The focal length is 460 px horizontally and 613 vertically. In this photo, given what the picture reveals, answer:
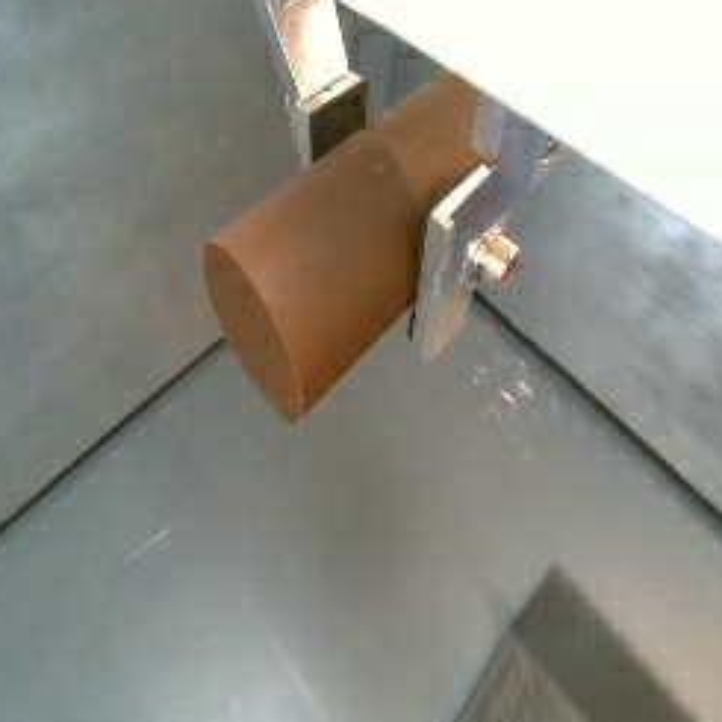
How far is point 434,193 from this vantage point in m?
0.13

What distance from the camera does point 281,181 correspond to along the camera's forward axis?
370 mm

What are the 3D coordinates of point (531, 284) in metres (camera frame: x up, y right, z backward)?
(0.045, 0.134, -0.365)

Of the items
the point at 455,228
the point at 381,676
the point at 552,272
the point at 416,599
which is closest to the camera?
the point at 455,228

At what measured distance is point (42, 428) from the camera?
28.9 centimetres

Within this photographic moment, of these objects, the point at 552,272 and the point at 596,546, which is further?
the point at 552,272

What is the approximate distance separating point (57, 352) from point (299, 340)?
257 mm

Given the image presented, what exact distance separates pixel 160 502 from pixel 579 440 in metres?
0.29

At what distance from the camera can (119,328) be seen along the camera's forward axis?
0.31 meters

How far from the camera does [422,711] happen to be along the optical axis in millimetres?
254

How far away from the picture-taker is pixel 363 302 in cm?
11.9

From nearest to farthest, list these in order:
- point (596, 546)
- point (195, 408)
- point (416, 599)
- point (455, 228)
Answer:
point (455, 228) → point (416, 599) → point (596, 546) → point (195, 408)

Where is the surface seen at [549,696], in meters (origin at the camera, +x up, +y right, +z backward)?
(-0.140, 0.105, -0.254)

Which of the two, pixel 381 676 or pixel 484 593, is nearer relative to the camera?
pixel 381 676

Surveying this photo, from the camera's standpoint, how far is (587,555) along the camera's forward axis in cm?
29.9

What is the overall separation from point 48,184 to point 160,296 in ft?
0.27

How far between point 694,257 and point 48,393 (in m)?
0.43

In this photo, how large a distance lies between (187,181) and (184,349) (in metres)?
0.09

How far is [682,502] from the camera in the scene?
0.32 meters

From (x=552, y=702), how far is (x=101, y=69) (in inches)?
15.63

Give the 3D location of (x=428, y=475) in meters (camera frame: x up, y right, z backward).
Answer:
(-0.059, 0.047, -0.318)

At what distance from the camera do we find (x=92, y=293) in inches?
11.81
